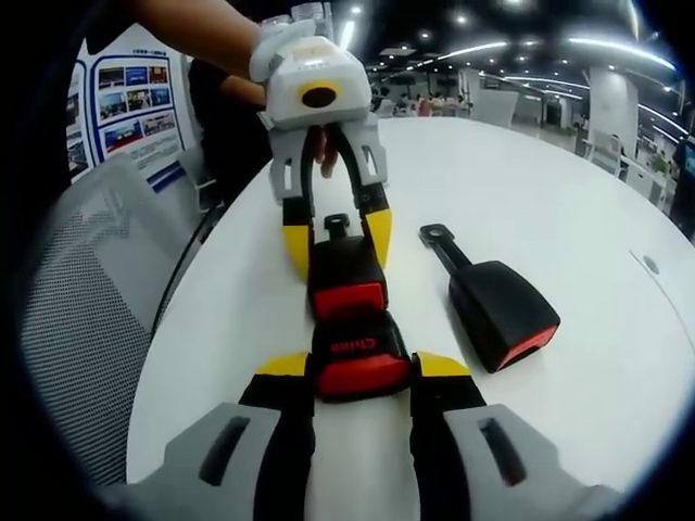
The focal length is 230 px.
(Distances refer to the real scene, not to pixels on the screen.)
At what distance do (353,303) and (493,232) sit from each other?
179mm

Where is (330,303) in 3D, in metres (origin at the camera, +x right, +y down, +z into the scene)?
(-0.015, 0.029, 0.139)

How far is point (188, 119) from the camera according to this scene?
1.473 meters

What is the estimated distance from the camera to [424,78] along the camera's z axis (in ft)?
14.861

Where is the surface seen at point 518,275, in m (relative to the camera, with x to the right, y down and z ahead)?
(0.113, 0.013, 0.129)

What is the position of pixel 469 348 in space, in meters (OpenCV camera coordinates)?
(0.072, 0.059, 0.123)

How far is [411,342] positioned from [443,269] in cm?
7.6

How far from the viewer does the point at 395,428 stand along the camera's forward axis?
9.3cm

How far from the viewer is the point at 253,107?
2.456ft

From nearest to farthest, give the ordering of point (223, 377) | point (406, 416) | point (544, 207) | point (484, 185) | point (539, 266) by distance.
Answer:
point (406, 416) → point (223, 377) → point (539, 266) → point (544, 207) → point (484, 185)

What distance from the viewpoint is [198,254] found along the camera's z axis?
0.255 metres

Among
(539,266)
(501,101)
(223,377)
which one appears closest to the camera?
(223,377)

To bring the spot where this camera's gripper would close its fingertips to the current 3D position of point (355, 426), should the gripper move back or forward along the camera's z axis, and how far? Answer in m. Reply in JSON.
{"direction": "back", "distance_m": 0.029}

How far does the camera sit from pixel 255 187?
44.0cm

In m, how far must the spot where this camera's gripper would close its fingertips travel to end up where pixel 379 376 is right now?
0.028

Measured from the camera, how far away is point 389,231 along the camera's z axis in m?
0.188

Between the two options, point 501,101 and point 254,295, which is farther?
point 501,101

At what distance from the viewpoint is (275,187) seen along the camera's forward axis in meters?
0.177

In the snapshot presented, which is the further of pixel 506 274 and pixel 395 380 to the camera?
pixel 506 274

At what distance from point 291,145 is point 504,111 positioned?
56.35 inches

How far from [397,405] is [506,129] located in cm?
134.3

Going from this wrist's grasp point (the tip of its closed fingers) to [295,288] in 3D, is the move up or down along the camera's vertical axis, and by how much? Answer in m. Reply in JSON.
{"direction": "up", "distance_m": 0.035}

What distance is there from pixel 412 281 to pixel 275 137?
0.542 ft

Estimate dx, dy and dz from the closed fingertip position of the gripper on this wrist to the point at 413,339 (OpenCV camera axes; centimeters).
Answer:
(3.3, -0.9, 1.1)

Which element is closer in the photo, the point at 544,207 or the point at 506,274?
the point at 506,274

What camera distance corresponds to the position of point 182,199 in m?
1.438

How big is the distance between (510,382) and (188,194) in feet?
6.904
